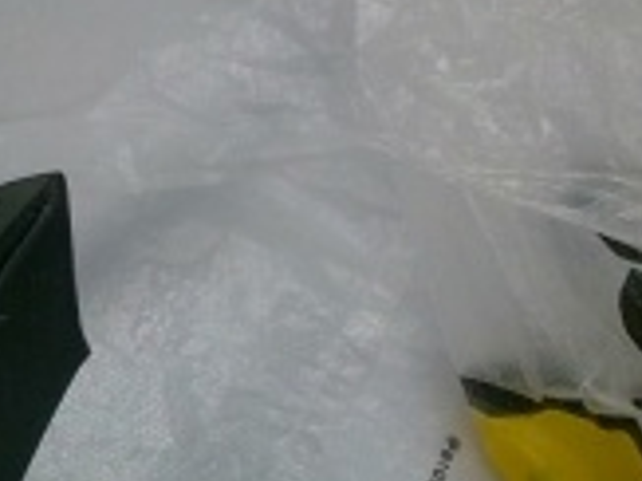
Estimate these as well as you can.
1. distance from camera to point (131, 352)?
Point (131, 352) sits about 18.4 cm away.
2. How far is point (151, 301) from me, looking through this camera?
Approximately 19.0 cm.
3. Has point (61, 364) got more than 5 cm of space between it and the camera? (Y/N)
Y.
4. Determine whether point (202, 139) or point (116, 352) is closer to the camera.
Point (116, 352) is closer to the camera.
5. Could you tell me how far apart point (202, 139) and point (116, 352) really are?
The distance is about 5.8 cm.
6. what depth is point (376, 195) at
About 21.1 cm from the camera.
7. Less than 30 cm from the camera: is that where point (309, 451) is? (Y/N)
Y.
